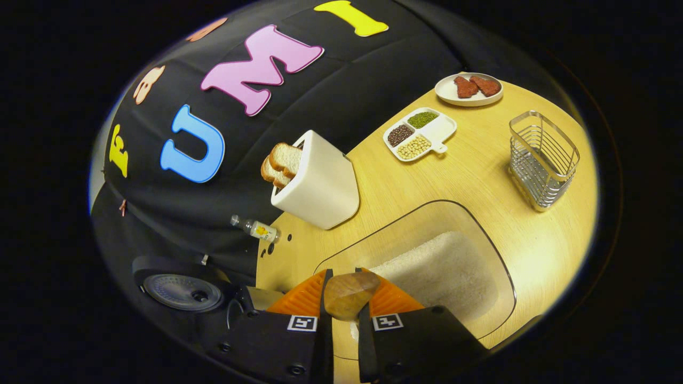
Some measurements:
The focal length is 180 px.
Query: Tell me the distance from the camera to the spot at pixel column 275, row 174. Report lengths in mm.
Result: around 316 mm
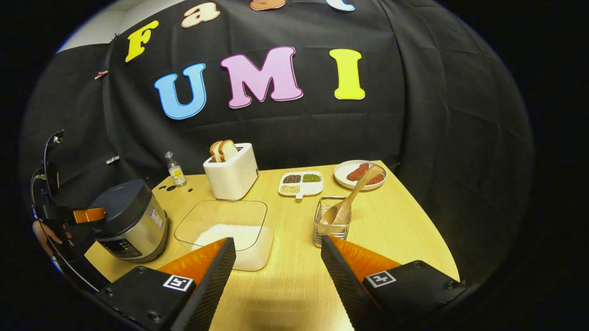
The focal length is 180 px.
Query: Tell me the distance from the camera to the spot at pixel column 144, row 209. Report lengths in mm.
Result: around 307 mm
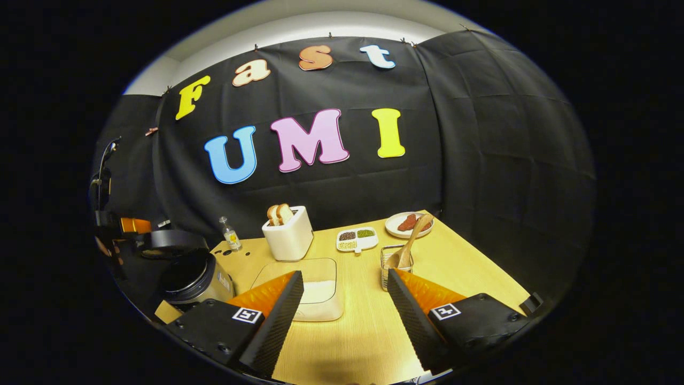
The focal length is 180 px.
Query: Tell me the distance from the camera to the spot at pixel column 475, row 273. Report lengths in mm.
Result: around 319 mm
